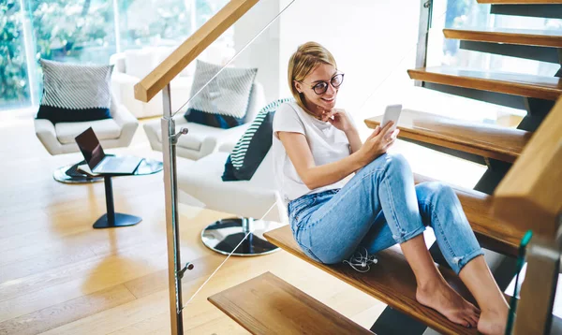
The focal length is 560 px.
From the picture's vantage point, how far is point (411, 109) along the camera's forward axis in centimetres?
254

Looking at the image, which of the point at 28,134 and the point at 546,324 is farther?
the point at 28,134

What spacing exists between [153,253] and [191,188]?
1.12 metres

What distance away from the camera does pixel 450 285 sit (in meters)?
1.59

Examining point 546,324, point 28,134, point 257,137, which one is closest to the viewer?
point 546,324

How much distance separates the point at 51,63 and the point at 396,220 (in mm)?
3826

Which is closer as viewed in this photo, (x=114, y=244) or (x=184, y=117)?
(x=184, y=117)

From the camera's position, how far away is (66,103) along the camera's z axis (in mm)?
4449

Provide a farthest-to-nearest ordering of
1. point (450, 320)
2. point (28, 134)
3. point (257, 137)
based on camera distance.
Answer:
1. point (28, 134)
2. point (257, 137)
3. point (450, 320)

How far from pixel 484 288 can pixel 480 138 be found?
2.52ft

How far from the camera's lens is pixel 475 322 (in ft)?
4.77

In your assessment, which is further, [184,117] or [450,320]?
[184,117]

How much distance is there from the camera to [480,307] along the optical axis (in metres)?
1.48

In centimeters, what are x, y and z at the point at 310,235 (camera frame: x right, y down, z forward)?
(9, 22, 177)

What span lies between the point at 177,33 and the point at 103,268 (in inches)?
207

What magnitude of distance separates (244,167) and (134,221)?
1.31 m

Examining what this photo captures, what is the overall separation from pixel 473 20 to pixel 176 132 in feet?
5.28

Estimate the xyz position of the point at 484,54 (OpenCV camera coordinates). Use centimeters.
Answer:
(97, -54, 267)

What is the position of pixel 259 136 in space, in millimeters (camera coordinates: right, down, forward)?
(-85, -127, 2264)

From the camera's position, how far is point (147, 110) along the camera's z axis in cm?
652

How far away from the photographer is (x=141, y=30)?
288 inches

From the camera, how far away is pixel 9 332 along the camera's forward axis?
93.0 inches

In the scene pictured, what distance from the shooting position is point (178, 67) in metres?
1.79
